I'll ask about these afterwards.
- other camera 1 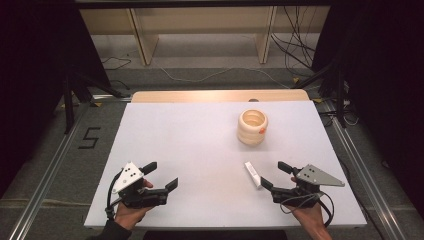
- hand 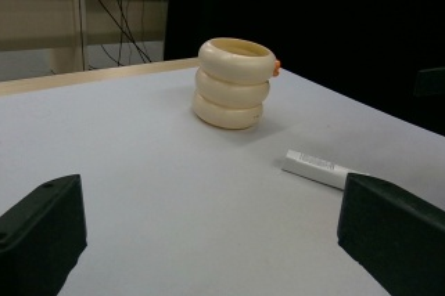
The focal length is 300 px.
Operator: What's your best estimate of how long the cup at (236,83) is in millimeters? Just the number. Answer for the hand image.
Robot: 132
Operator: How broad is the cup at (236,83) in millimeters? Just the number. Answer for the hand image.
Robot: 93
